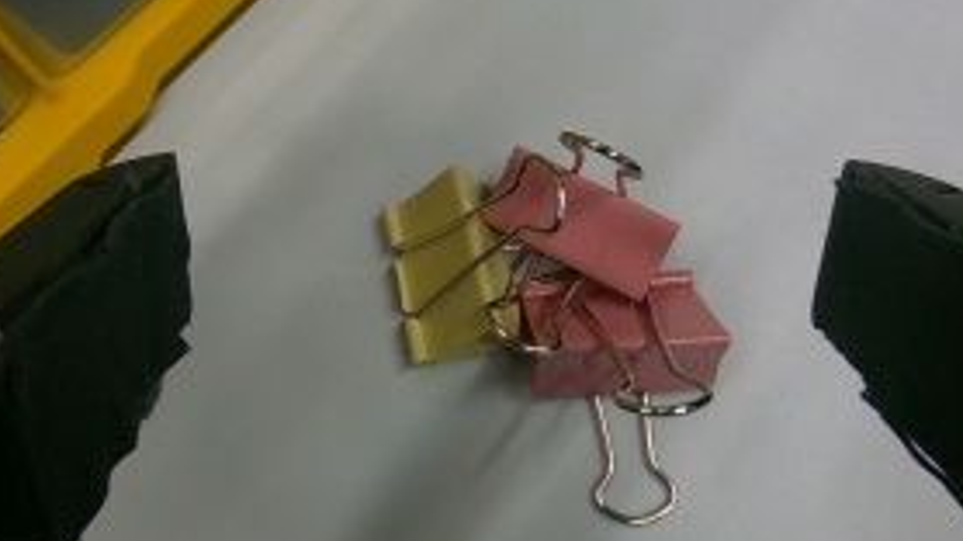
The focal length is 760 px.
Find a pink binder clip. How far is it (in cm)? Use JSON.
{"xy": [639, 348], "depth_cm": 15.9}
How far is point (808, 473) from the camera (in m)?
0.166
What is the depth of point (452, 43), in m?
0.221
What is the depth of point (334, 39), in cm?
22.4
